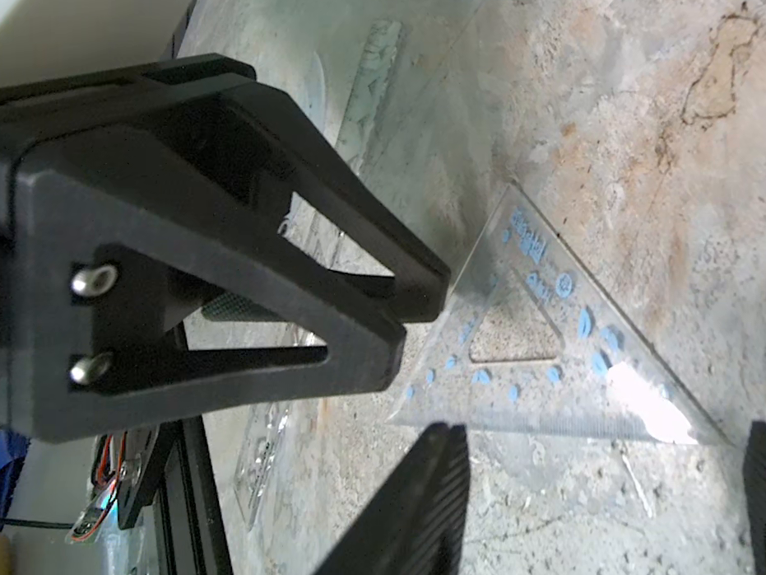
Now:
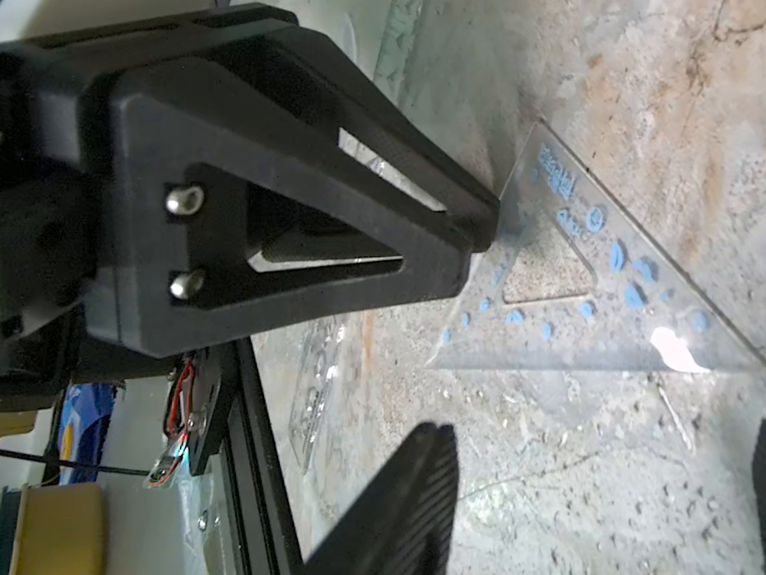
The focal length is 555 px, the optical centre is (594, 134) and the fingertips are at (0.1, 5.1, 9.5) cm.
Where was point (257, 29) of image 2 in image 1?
[211, 86]
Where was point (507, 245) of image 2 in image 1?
[475, 304]
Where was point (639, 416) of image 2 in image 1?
[602, 482]
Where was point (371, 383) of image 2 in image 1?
[327, 436]
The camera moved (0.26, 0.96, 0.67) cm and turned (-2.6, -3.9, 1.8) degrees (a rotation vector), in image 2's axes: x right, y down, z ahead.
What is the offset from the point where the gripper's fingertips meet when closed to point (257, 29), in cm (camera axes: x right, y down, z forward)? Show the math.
In image 1: (211, 86)
Lens distortion: small, but non-square pixels can throw off triangulation
Depth by eye ~ 15.4 cm
Right of the camera ~ -9.4 cm
Down from the camera ~ -2.7 cm
From the fingertips = (right, down, depth) - fingertips = (-9.4, -2.7, 15.4) - (0.1, 5.1, 9.5) = (-9.5, -7.8, 5.9) cm
Between the fingers? no
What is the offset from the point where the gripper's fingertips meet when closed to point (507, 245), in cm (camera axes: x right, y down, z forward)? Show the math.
In image 1: (475, 304)
Lens distortion: small, but non-square pixels can throw off triangulation
Depth by eye ~ 15.4 cm
Right of the camera ~ -2.4 cm
Down from the camera ~ 2.9 cm
From the fingertips = (right, down, depth) - fingertips = (-2.4, 2.9, 15.4) - (0.1, 5.1, 9.5) = (-2.5, -2.2, 5.9) cm
Between the fingers? no
